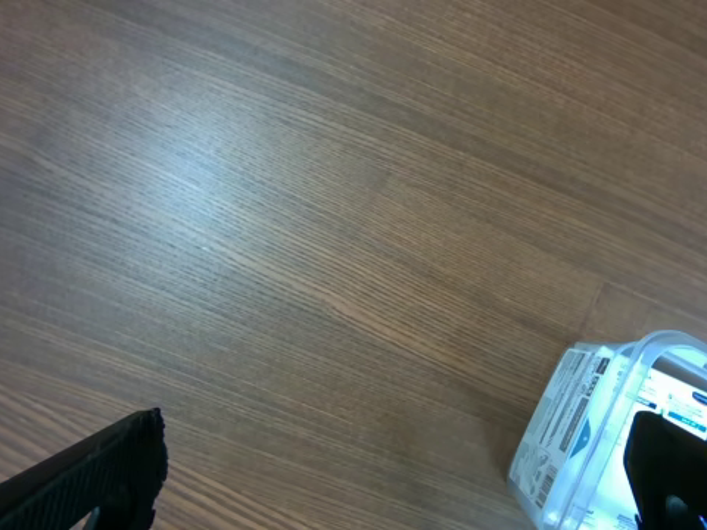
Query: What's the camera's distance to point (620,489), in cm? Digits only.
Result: 25.5
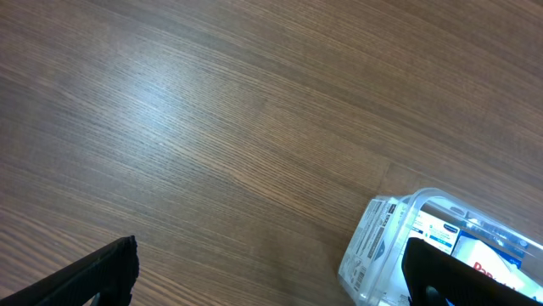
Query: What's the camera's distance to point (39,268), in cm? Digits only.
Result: 27.8
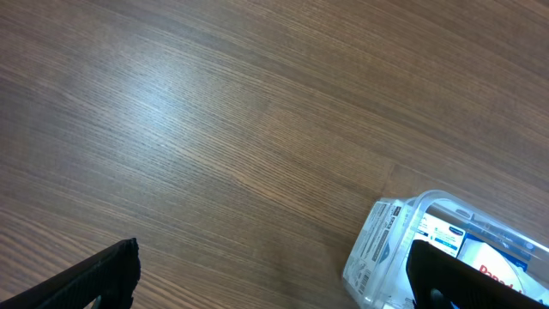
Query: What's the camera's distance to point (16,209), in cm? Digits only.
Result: 28.0
